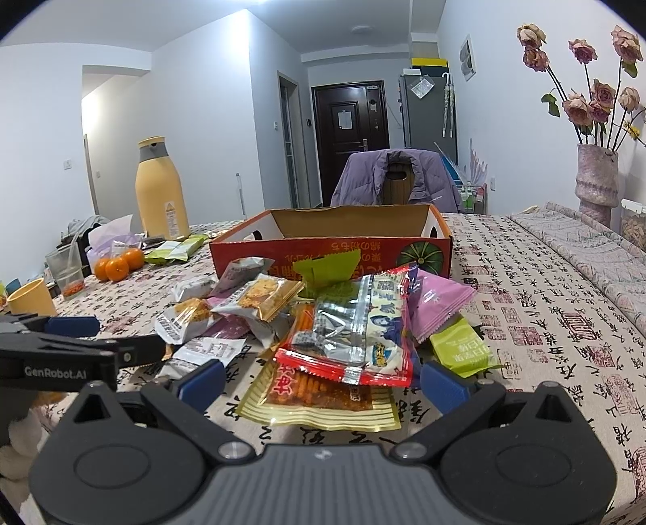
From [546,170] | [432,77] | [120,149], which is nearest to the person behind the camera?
[546,170]

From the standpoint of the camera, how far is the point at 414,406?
0.202 m

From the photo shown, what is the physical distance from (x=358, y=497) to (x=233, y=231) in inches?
18.59

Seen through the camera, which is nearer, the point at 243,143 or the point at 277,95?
the point at 243,143

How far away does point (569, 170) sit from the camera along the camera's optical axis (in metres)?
0.763

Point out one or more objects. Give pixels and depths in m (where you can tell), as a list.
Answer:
- red-edged silver packet (355,331): 0.201 m
- gold spicy-stick packet (319,398): 0.187 m
- box (331,246)

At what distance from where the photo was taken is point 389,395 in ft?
0.629

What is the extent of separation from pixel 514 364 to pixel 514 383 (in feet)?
0.088

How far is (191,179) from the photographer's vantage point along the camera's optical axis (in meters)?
2.945

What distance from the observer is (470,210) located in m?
1.872

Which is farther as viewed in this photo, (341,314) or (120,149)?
(120,149)

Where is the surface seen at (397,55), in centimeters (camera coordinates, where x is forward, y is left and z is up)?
(355.1, -116.1, 372.7)

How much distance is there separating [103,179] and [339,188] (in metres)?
3.768

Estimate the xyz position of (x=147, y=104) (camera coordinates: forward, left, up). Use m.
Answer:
(2.596, 2.099, 2.235)

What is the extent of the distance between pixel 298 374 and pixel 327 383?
20 mm

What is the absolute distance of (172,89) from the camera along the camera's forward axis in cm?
249.4

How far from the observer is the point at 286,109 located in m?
3.514

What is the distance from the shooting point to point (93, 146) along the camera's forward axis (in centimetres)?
294.5
